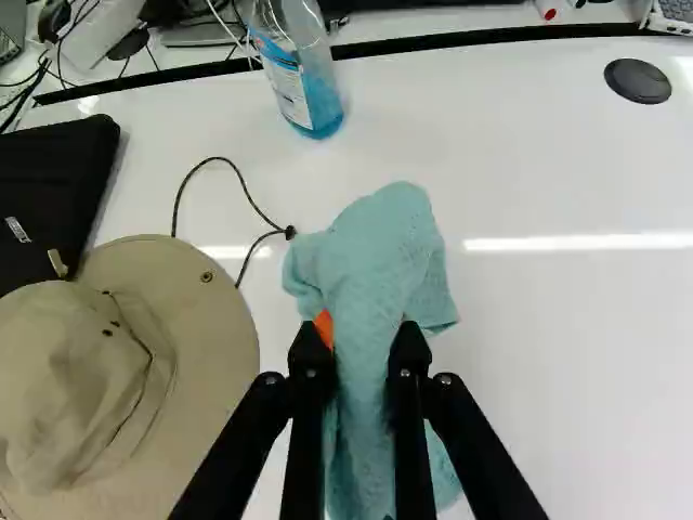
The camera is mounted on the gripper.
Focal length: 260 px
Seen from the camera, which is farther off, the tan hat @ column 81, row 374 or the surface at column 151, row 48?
The surface at column 151, row 48 is farther.
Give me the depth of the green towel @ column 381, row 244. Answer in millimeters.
It's about 119mm away.
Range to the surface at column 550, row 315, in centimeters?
25.4cm, roughly.
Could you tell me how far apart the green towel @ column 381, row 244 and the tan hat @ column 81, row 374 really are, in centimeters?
It comes to 25.3cm.
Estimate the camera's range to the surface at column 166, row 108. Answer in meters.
Depth: 0.406m.
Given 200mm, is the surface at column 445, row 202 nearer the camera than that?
no
